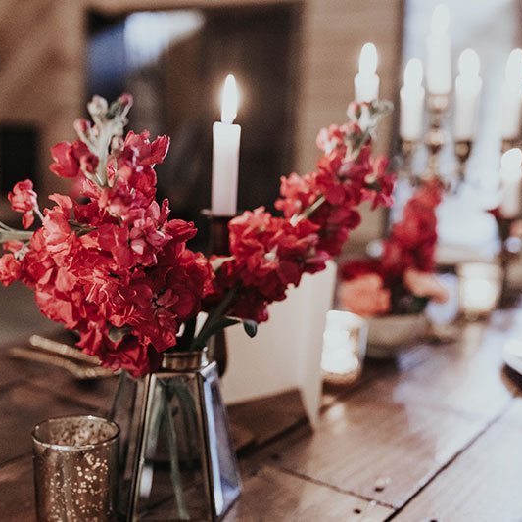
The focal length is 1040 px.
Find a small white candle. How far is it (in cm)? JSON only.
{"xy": [226, 154], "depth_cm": 85.2}
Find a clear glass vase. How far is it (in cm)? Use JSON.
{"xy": [175, 442], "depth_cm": 85.4}
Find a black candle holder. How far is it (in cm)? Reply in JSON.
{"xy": [218, 249], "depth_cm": 88.1}
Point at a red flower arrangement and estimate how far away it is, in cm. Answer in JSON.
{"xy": [149, 251], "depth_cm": 73.1}
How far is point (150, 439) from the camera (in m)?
0.831
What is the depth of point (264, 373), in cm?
109.5
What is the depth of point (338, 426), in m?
1.032
